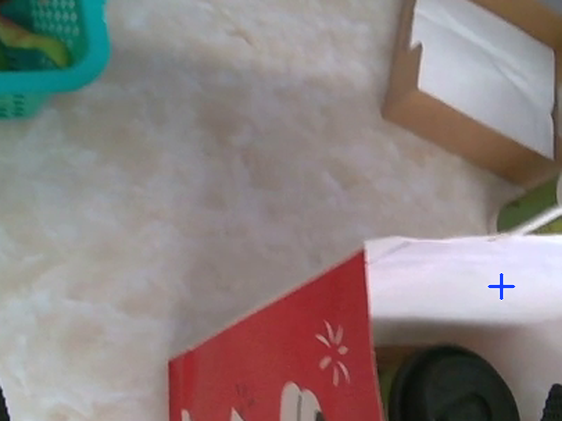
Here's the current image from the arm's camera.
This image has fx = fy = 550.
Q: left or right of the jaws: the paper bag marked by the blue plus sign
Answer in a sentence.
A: Relative to the gripper, the paper bag marked by the blue plus sign is on the right.
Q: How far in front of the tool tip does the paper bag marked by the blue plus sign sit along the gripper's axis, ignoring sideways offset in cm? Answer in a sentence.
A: The remaining forward travel before the fingers are even with the paper bag marked by the blue plus sign is 15.6cm.
